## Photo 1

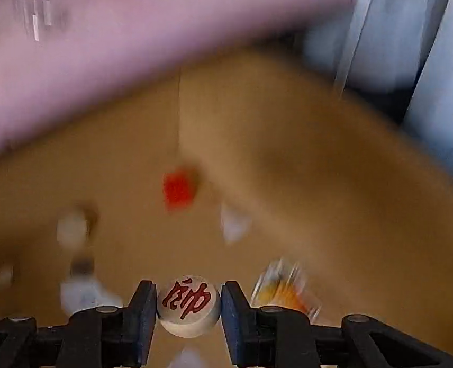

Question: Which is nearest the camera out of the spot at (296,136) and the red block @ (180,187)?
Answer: The spot at (296,136)

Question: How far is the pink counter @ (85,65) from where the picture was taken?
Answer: 134 millimeters

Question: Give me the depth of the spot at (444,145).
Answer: 314 millimeters

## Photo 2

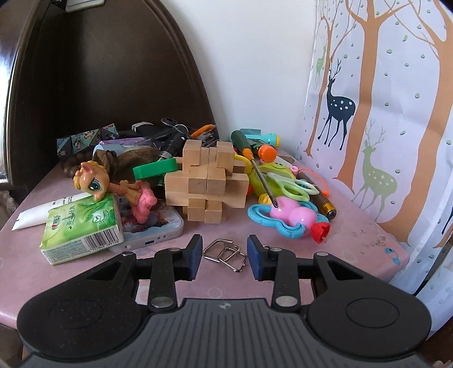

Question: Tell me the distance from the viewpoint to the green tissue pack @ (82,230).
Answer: 128 millimeters

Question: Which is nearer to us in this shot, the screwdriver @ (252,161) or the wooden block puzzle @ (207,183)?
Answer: The wooden block puzzle

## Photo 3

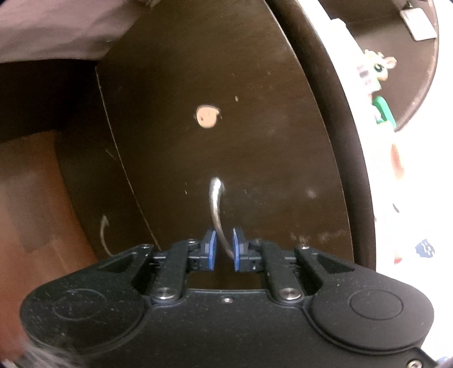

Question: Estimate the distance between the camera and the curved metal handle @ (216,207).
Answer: 183 millimeters

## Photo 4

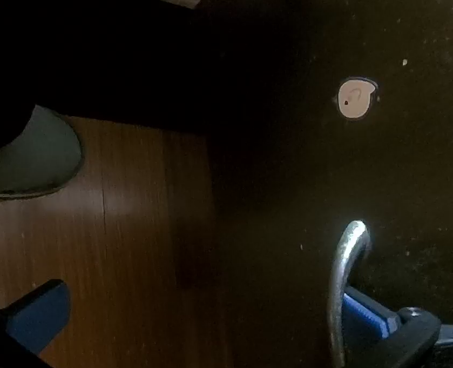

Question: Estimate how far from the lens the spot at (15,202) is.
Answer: 378 millimeters

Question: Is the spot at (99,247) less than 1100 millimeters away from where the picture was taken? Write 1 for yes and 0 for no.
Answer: 1

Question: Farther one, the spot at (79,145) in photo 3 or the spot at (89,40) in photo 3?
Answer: The spot at (79,145) in photo 3

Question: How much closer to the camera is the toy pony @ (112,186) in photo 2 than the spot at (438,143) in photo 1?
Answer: 157 millimeters

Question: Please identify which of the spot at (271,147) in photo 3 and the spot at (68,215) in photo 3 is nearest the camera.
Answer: The spot at (271,147) in photo 3

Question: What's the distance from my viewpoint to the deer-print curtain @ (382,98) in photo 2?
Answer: 205 millimeters

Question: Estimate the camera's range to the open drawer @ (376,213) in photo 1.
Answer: 221 millimeters

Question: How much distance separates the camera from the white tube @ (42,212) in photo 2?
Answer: 155 millimeters

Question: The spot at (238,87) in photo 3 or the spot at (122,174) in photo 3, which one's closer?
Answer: The spot at (238,87) in photo 3

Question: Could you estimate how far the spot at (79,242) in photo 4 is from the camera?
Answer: 411 millimeters

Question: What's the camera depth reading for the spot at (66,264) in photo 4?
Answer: 395 millimeters

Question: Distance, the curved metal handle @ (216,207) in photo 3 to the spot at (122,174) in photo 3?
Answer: 134 millimeters

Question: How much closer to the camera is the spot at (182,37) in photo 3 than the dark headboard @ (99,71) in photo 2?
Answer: 148 millimeters

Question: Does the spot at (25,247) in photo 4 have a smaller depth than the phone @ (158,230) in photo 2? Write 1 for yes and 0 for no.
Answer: 0

